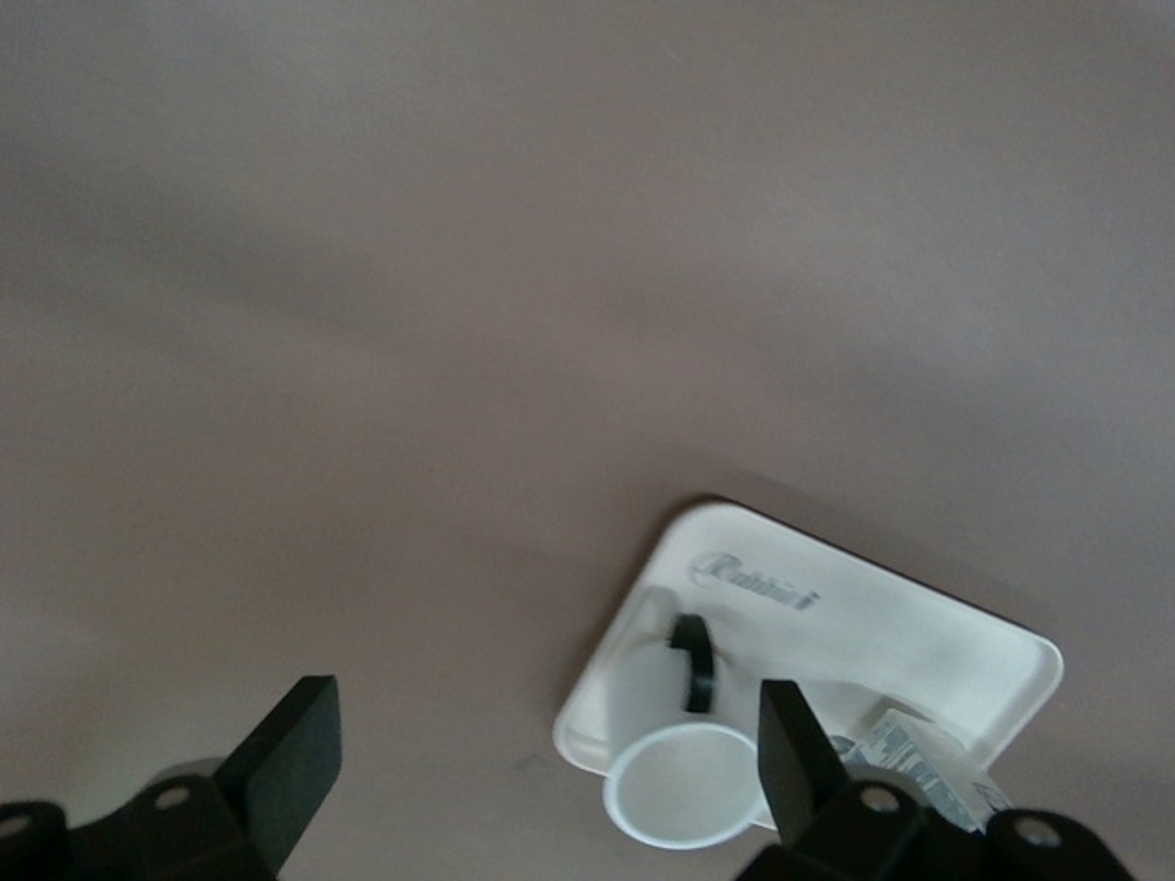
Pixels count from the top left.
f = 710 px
Query: Width of the cup at <683, 790> greater than 0.1 m?
Result: Nope.
Query: How far would I have to move to get from the black handle at <691, 634> to the cup at <683, 790> in a straight line?
Result: Approximately 0.106 m.
Query: Give me the range from the camera to the cup at <683, 790>.
Result: The depth is 0.438 m.
Query: What's the range from the camera to the black handle at <691, 634>?
Result: 0.414 m or so.
